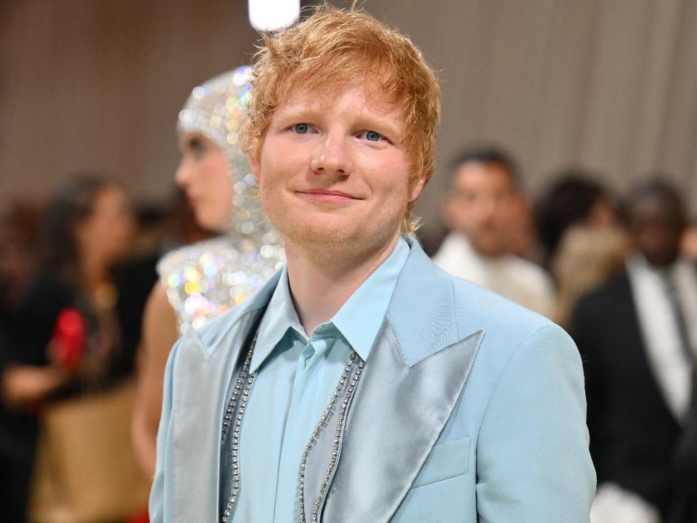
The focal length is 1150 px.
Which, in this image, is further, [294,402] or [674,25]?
[674,25]

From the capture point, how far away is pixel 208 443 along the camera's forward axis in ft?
5.25

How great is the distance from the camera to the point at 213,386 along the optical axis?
164 cm

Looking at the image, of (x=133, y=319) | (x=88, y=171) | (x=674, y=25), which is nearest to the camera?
(x=133, y=319)

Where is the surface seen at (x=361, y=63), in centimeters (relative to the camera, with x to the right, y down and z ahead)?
(2, -26, 152)

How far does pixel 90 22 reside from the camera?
11518mm

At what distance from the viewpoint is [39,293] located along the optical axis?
4.95 metres

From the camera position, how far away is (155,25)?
1105cm

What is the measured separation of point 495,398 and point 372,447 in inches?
6.7

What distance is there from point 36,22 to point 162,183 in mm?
2623

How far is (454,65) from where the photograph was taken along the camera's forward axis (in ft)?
27.0

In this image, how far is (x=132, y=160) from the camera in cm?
1115

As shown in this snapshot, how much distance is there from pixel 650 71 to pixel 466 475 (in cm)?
623

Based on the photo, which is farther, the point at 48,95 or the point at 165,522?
the point at 48,95

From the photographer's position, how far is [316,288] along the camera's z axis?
162 cm

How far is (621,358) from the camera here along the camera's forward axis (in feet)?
14.8

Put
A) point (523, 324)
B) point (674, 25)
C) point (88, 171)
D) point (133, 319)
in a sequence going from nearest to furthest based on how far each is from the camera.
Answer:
point (523, 324)
point (133, 319)
point (674, 25)
point (88, 171)

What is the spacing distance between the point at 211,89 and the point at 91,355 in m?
2.14

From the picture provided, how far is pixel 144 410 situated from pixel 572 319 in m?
2.19

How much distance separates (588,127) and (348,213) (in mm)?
6249

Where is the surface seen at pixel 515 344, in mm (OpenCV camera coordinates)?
(210, 105, 1451)

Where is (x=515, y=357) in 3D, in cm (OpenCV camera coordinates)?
(21, 12, 144)

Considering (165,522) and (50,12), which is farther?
(50,12)
